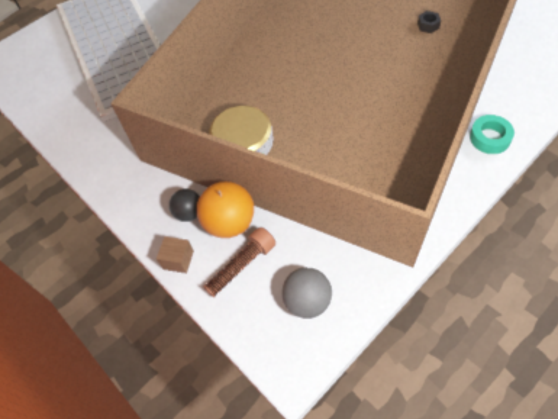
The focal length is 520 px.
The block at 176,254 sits 24.6 in from the camera.
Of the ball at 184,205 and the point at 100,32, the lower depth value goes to the ball at 184,205.
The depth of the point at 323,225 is 25.2 in.
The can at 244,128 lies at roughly 27.8 in from the camera.
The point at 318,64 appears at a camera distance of 31.7 in.
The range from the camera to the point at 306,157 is 28.2 in.
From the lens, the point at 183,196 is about 25.7 in away.
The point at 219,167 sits 25.3 in from the camera.
